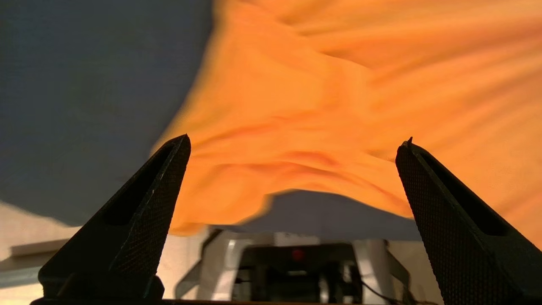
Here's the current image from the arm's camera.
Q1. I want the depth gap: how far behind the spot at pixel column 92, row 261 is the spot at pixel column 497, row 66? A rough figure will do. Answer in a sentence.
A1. The difference in camera distance, the spot at pixel column 497, row 66 minus the spot at pixel column 92, row 261, is 0.21m.

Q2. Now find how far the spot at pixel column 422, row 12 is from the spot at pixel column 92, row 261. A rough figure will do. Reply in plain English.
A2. Straight-line distance, the spot at pixel column 92, row 261 to the spot at pixel column 422, row 12: 0.31m.

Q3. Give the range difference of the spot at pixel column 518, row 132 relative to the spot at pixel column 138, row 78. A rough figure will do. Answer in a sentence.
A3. The front-to-back separation from the spot at pixel column 138, row 78 back to the spot at pixel column 518, row 132 is 0.05m.

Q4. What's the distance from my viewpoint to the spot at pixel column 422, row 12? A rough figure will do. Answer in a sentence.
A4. The z-distance from the camera to the spot at pixel column 422, row 12 is 0.26m.

